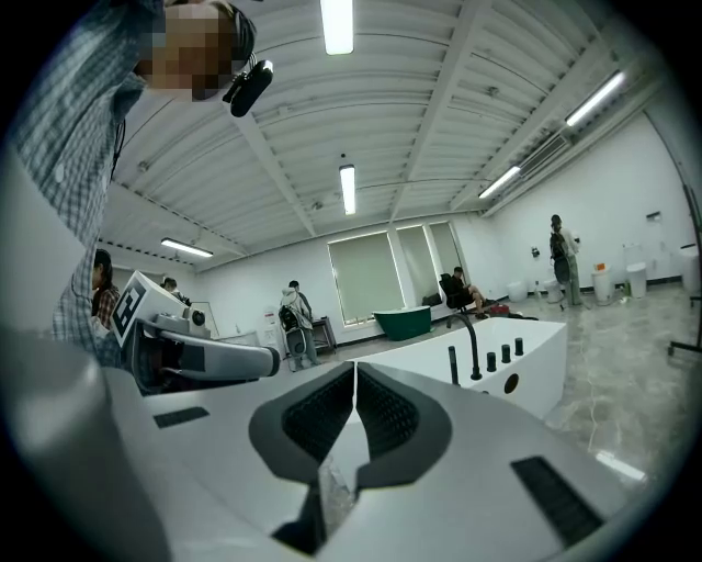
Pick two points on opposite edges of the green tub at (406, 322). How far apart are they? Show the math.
Physical size ~ 112.9 cm
Edge pixels: (380, 326), (430, 321)
Size in pixels = sqrt((430 - 380)**2 + (326 - 321)**2) = 50 px
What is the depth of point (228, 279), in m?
4.169
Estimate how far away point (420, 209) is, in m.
4.113
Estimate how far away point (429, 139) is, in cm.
168.8
